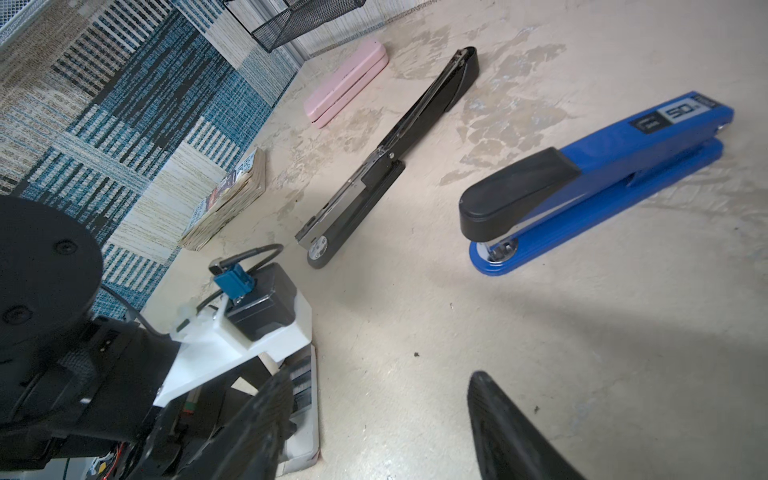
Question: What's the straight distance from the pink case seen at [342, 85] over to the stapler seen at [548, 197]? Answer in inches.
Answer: ~15.4 in

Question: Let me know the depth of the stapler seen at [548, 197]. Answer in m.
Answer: ~0.151 m

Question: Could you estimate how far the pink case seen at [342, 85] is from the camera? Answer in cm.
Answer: ~44.2 cm

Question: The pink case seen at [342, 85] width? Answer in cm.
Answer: ~5.5 cm

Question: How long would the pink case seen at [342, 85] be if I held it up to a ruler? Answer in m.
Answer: ~0.160 m

